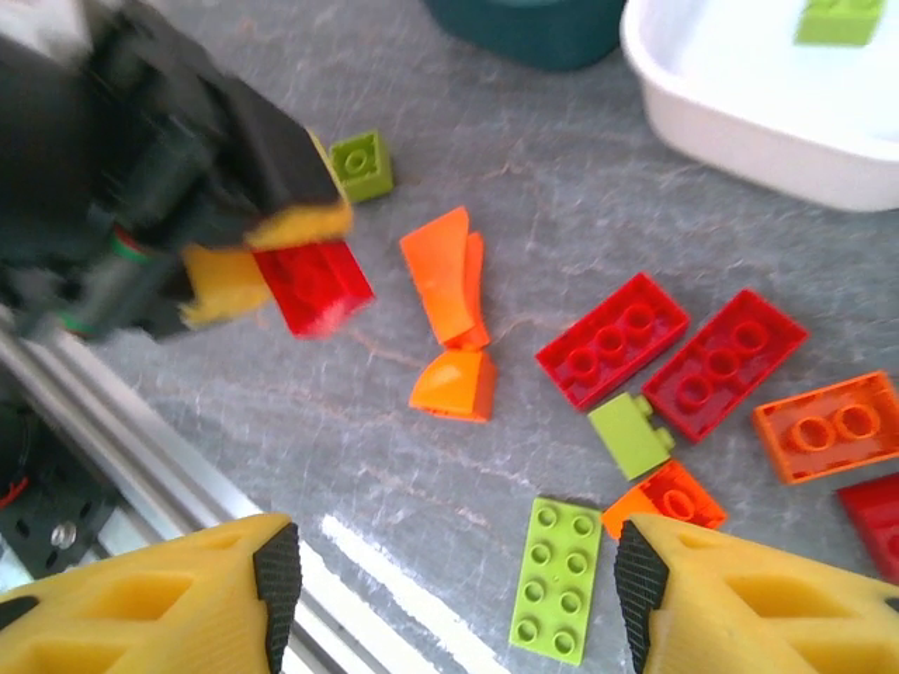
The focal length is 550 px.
Operator: Where would you grab the light green brick at (638,445), its left or right side, to pull it out toward the nearest side edge of the image? Return JSON.
Robot: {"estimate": "right"}
Operator: Which half of a mirrored copy of this photo contains the part of the white tub at (819,143), left or right? Return JSON.
Robot: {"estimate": "left"}
Operator: With col = int(2 * x / width), which index would the light green brick at (638,445) get, column 0 or column 1? Return JSON.
Robot: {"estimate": "column 1"}
Operator: Would the white tub at (819,143) have to move rightward in the picture to reach its centre? Return JSON.
Robot: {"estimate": "no"}
